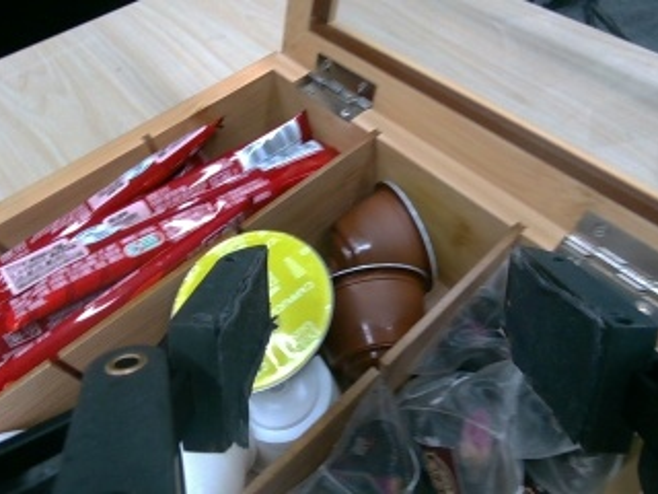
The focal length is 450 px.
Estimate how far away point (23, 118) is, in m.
0.322
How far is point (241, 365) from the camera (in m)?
0.077
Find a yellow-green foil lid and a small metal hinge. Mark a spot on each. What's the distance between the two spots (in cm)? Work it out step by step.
Yellow-green foil lid: pixel (299, 280), depth ≈ 14.1 cm
Small metal hinge: pixel (332, 83), depth ≈ 20.5 cm
Difference in the image plane ≈ 8.6 cm
Depth difference = 20.5 - 14.1 = 6.4 cm
Straight-line distance = sqrt(difference in the image plane^2 + depth difference^2) = sqrt(8.6^2 + 6.4^2) = 10.7 cm
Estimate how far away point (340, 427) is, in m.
0.126
